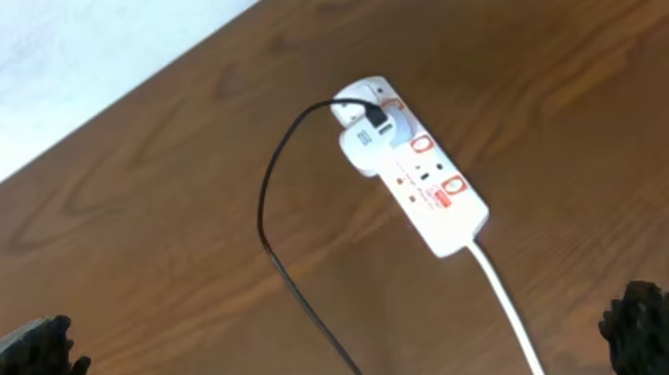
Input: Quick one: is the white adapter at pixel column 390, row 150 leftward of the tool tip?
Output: No
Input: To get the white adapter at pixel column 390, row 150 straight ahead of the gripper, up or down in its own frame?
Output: Down
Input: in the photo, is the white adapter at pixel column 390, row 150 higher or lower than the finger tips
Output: Higher
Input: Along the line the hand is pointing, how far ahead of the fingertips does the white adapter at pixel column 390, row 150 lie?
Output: Approximately 15.9 in
